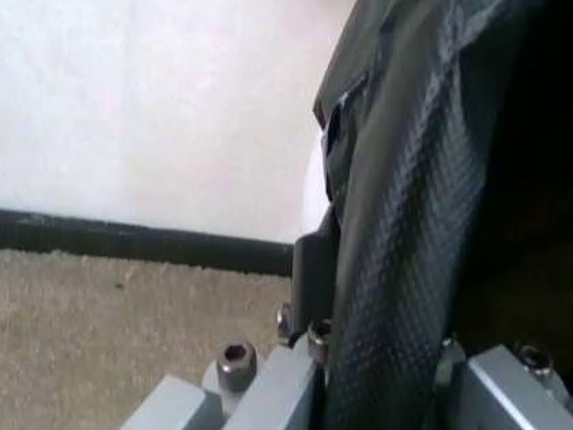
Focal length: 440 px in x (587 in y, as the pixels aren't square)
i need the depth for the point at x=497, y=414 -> about 2.9 inches
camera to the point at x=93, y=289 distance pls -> about 21.8 inches
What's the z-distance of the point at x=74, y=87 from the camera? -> about 16.8 inches
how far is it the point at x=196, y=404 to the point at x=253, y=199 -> about 18.7 inches
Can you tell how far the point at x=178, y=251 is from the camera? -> about 23.2 inches
